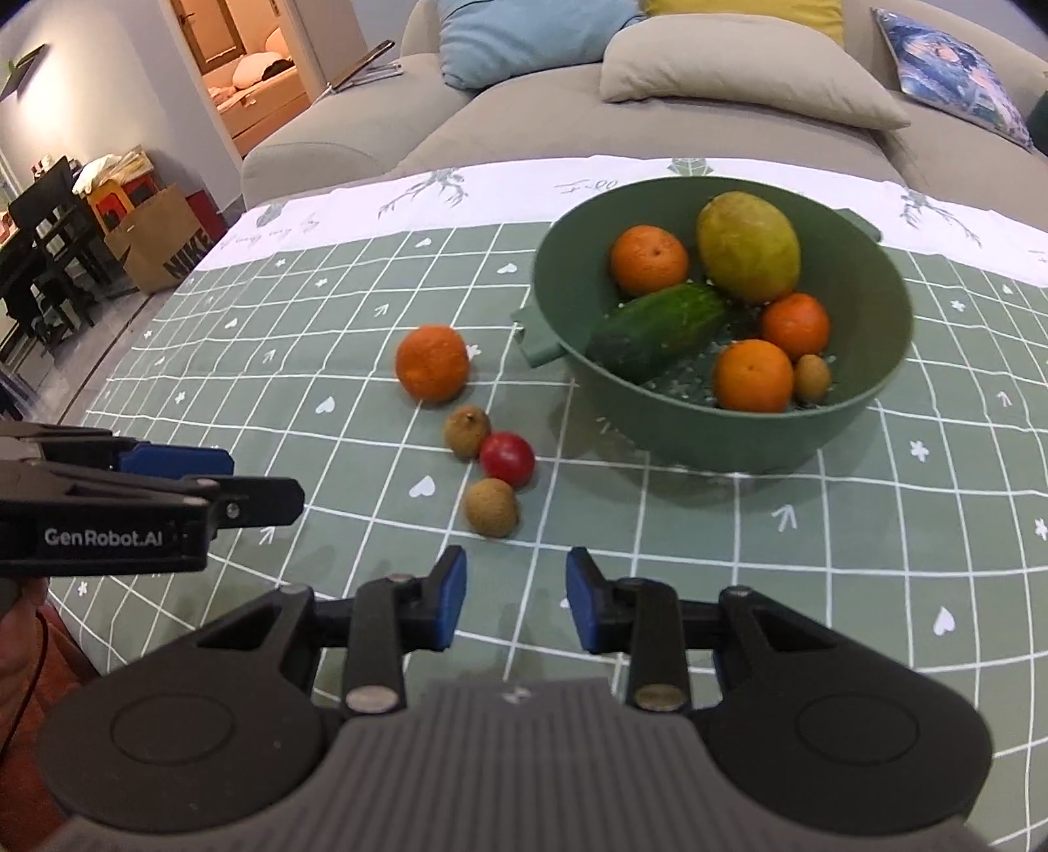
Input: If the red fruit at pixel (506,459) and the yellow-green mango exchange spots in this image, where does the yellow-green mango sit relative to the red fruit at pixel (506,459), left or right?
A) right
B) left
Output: B)
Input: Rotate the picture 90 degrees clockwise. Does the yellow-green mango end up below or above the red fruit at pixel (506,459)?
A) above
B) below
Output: B)
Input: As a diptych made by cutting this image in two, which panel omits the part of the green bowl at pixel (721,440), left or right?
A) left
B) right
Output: A)
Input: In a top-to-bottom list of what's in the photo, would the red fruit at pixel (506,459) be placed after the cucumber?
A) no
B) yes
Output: B)
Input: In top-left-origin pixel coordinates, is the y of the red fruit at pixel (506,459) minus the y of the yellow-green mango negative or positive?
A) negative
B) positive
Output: B)
